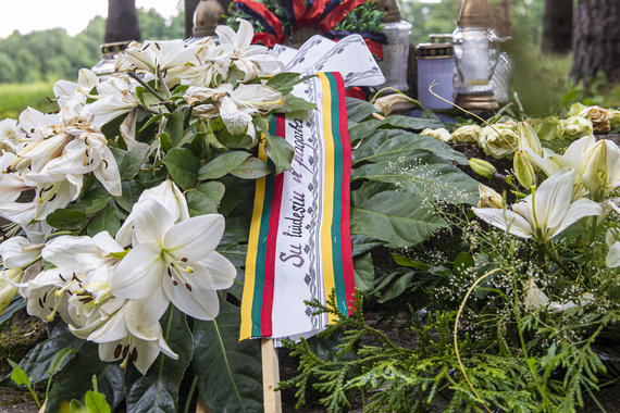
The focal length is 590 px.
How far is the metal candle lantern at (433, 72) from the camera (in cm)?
182.2
